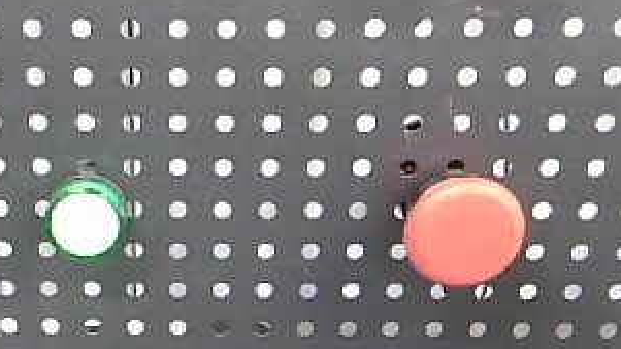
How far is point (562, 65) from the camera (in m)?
0.334
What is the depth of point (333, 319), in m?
0.373
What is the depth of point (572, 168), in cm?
34.9
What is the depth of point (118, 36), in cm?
33.1
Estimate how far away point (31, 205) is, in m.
0.358
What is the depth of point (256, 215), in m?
0.358
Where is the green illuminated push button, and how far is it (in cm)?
(87, 217), 34.6 cm
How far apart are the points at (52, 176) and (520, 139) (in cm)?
16.0
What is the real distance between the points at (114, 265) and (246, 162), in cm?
6.1
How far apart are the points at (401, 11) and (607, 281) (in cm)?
12.7
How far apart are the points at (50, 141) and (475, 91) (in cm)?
14.4
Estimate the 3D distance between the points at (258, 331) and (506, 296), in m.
0.091
